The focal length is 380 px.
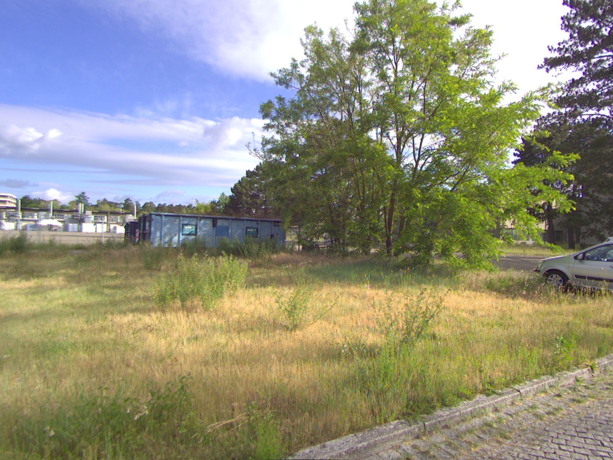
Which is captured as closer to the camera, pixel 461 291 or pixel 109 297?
pixel 109 297

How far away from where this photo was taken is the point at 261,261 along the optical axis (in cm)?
1244

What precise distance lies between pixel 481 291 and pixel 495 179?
2960mm

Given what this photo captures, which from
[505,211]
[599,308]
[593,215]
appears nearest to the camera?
[599,308]

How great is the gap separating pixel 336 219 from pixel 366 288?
29.2 feet

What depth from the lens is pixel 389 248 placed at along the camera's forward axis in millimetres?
13214

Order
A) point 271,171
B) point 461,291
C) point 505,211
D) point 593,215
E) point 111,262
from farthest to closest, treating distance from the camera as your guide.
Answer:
point 593,215 → point 271,171 → point 111,262 → point 505,211 → point 461,291

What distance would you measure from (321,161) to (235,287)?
604 centimetres

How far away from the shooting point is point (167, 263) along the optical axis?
12390 millimetres

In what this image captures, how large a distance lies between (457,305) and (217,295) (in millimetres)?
4813

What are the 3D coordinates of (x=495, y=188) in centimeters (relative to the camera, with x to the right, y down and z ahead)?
(579, -122, 1154)

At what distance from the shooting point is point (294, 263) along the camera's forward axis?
13319 mm

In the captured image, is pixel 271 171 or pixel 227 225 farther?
pixel 227 225

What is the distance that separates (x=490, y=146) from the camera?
33.5 feet

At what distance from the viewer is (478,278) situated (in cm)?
1014

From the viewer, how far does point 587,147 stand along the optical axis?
23.3 metres

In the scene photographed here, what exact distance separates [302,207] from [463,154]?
6564 millimetres

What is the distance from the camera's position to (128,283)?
899 centimetres

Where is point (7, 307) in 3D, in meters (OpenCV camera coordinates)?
(-5.14, 1.28, 6.52)

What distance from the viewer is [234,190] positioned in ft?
259

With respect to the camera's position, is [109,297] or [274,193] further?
[274,193]

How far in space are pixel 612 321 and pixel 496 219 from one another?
688 centimetres

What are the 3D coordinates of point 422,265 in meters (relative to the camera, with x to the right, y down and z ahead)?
(3.55, 1.04, 11.57)
